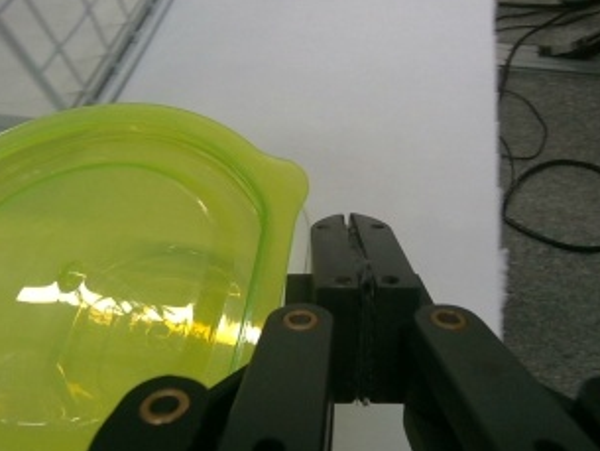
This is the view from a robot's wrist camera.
Input: How far from the camera would you say pixel (111, 18) is? Tell me briefly.
Output: Estimated at 0.229 m.
Input: What's the camera depth reading for pixel (532, 341)? Tell me briefly.
Output: About 0.759 m from the camera.
Input: What's the depth of pixel (410, 152) in this frame? Tell me briefly.
Output: Depth: 0.188 m.
Input: Please determine how far apart pixel (111, 18) and pixel (561, 158) are. Tell me briefly.
Output: That's roughly 0.994 m.
Input: Tell me the distance between pixel (327, 333) and pixel (410, 152). Tell me briefly.
Output: Approximately 0.137 m.
Input: hey which is further back, pixel (435, 205) or pixel (561, 158)
Tell me briefly.
Output: Pixel (561, 158) is the more distant one.
Input: I'm trying to tell which is farther from the camera, pixel (345, 117) or pixel (327, 333). Tell me briefly.
Output: Pixel (345, 117) sits farther back.
Input: need distance pixel (435, 205) to pixel (532, 341)
Tell me briefly.
Output: My estimate is 0.723 m.
